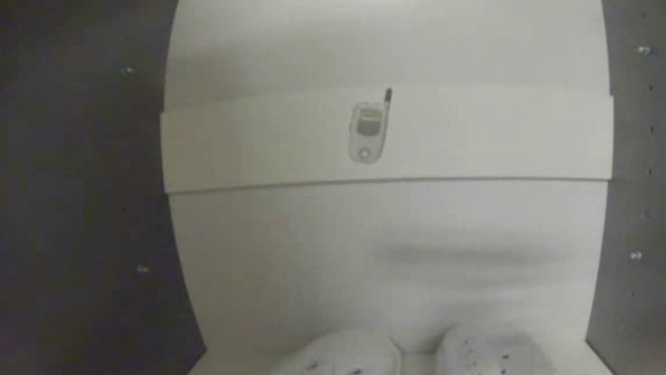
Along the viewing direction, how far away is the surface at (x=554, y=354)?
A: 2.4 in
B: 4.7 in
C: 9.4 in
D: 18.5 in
C
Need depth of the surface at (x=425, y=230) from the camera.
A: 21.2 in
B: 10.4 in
B
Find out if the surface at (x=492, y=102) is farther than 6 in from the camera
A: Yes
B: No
A
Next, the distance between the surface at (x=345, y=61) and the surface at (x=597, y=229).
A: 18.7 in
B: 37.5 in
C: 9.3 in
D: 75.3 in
C
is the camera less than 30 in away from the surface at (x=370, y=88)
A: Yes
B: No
A
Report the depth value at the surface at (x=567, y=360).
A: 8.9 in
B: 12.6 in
A
